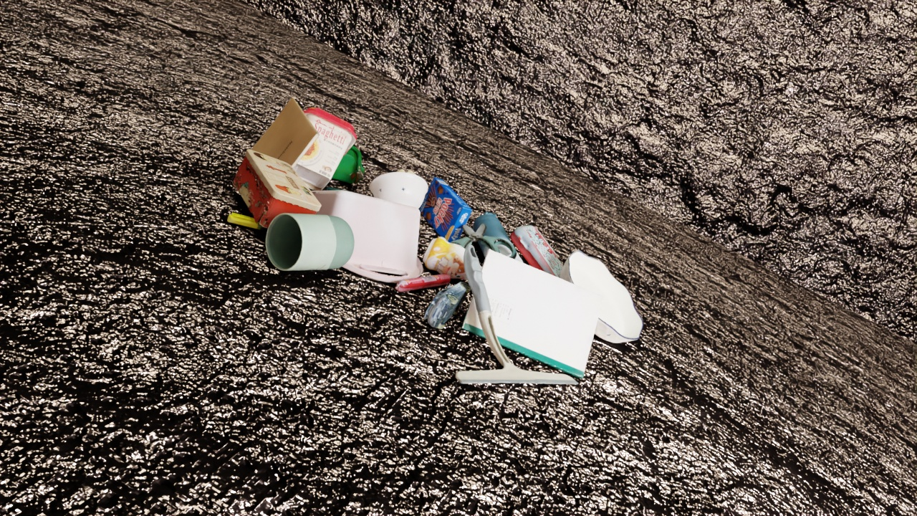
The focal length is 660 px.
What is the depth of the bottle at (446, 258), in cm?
117.0
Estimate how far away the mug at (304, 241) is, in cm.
97.1
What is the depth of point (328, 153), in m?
1.21
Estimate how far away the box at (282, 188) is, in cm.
105.1
